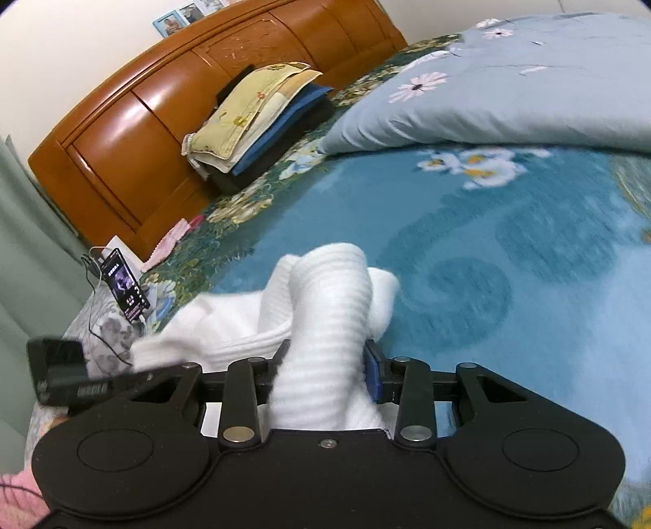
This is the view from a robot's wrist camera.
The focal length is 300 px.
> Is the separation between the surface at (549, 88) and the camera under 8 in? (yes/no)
No
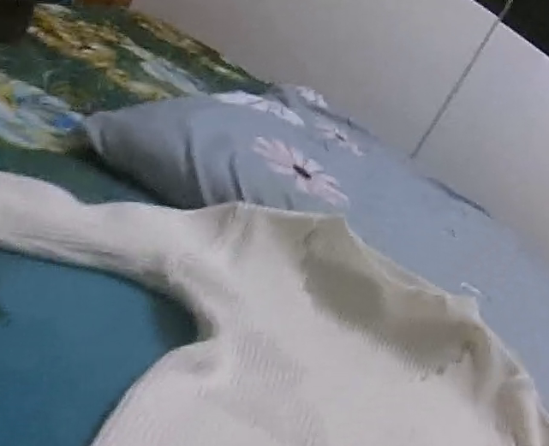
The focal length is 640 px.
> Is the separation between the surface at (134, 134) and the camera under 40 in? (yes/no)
Yes
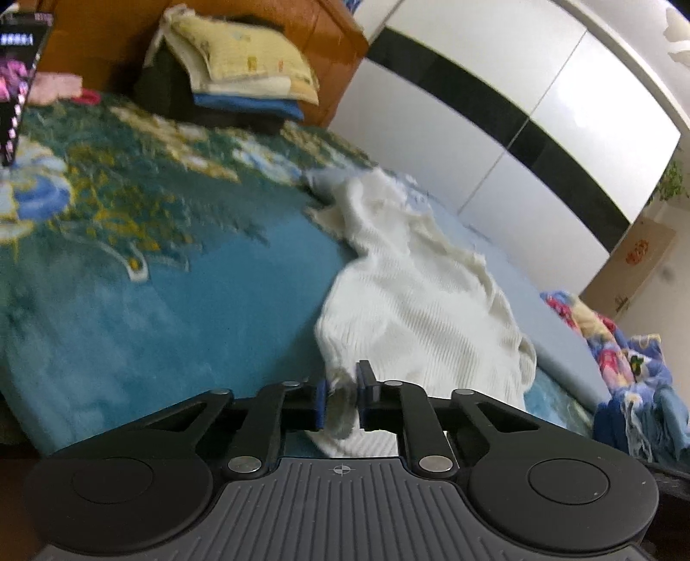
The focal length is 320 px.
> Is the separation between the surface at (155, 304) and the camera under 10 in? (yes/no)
Yes
